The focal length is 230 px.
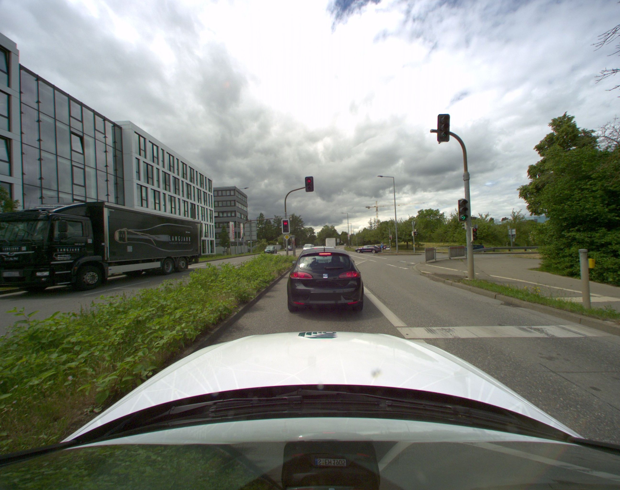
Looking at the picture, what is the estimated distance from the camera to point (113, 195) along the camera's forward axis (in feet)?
102

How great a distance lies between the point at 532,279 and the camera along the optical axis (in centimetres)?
916

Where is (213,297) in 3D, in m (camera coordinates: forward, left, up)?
(5.43, 2.37, -1.24)

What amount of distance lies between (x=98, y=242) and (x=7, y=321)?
16.5 feet

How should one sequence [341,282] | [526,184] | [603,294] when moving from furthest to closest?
[526,184], [603,294], [341,282]

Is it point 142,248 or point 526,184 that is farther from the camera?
point 526,184

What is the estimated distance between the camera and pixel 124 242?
408 inches

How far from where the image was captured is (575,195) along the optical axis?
9.19 metres

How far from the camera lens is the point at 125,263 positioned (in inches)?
426

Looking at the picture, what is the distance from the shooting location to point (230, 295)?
18.9 ft

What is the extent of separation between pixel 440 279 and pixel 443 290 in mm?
1914

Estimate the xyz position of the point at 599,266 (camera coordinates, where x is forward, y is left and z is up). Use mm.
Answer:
(8409, -10348, -803)

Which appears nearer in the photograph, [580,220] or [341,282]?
[341,282]

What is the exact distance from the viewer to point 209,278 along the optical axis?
7.63 meters

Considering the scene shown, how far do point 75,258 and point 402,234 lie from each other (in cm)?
4532

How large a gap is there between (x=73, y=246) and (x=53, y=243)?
0.50 m

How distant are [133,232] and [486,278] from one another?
15.5 metres

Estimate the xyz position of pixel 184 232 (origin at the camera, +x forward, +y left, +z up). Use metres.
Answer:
(14.90, 8.38, 0.71)

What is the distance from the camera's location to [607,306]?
5502mm

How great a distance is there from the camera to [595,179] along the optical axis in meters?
8.75

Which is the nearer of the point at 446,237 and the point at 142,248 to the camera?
the point at 142,248

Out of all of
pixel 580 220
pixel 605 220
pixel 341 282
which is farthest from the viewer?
pixel 580 220

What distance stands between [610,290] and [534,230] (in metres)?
5.37
